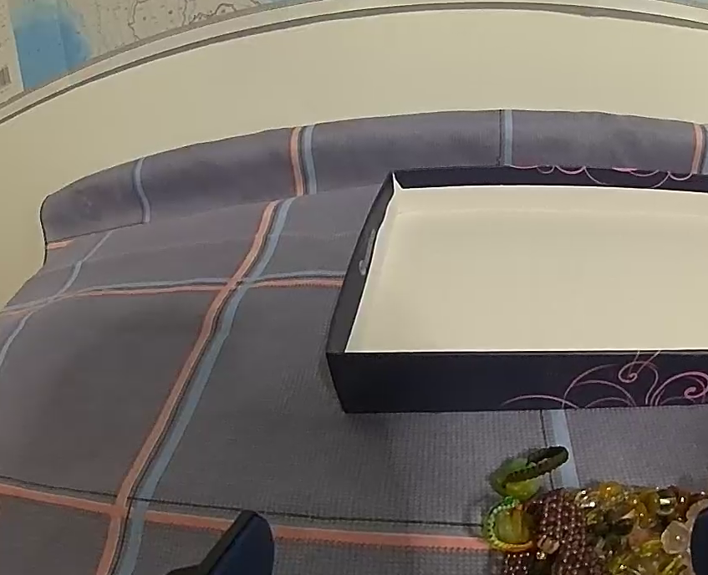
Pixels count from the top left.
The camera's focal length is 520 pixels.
In the actual world, point 113,64 is how far from point 82,287?
=> I'd say 236 millimeters.
Of point 448,543 and point 150,29, which has the smaller depth?
=> Point 448,543 is the nearer one.
How far back from the lens is point 673,148?
=> Estimated at 357 millimeters.
Quick one: depth of point 705,307?
=> Around 218 millimeters.
Give the depth of point 638,158 relative to the camera.
=> Roughly 369 millimeters.
For the log: distance between point 150,29 and point 673,148?
=> Best guess: 473 millimeters.
please estimate depth for point 82,287
=> Around 346 millimeters.
